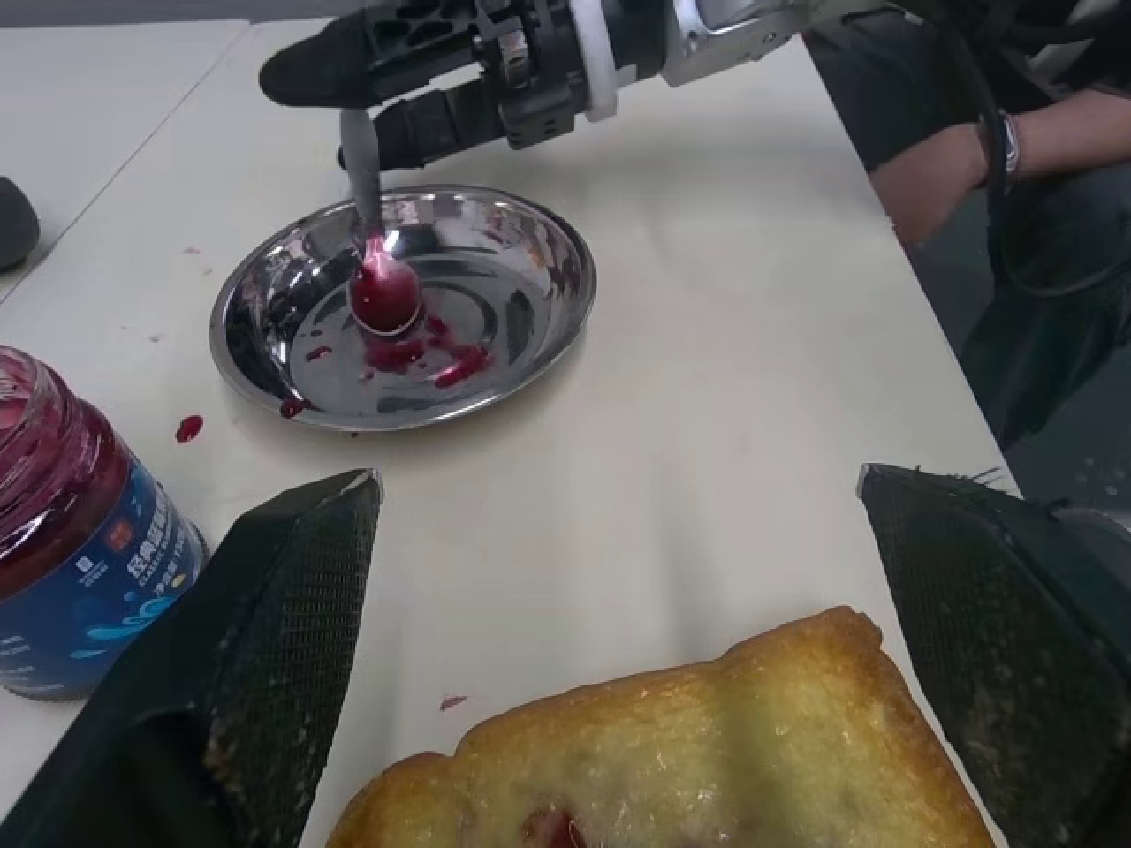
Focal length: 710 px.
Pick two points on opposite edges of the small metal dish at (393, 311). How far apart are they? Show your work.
True span ~ 13.8 cm
Edge pixels: (212, 355), (592, 264)
Apparent span = sqrt((592 - 212)**2 + (355 - 264)**2) = 391 px
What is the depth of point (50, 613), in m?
0.159
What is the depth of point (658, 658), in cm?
18.4
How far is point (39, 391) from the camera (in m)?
0.152
